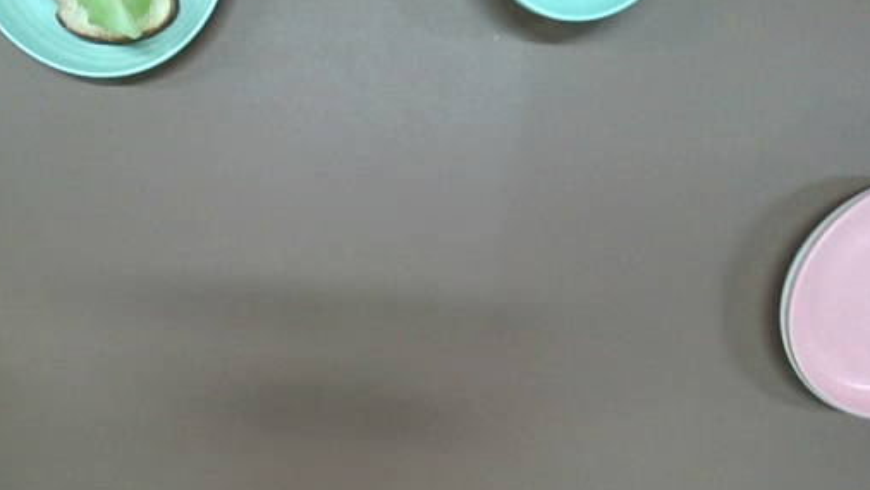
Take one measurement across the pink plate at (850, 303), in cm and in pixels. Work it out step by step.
True size ≈ 15.9 cm
Edges: (835, 210), (835, 408)
Size in pixels = 408 − 210 = 198 px
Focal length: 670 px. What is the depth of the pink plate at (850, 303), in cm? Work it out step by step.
Distance = focal length × true size / size in pixels = 670 × 15.9 / 198 = 53.8 cm
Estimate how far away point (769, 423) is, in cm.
56.4
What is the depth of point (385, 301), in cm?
55.0
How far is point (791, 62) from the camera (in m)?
0.50
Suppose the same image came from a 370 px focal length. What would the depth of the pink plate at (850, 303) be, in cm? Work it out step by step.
Distance = focal length × true size / size in pixels = 370 × 15.9 / 198 = 29.7 cm
